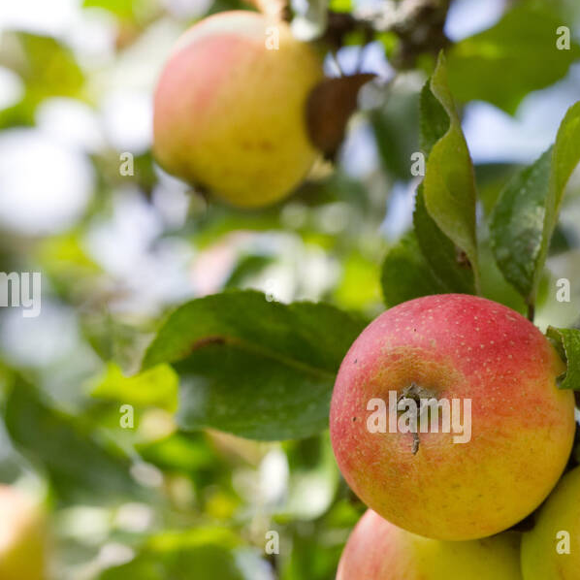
A grasp on the apple on tree at column 477, row 410 requires a jaw opening of about sixty-six millimetres.
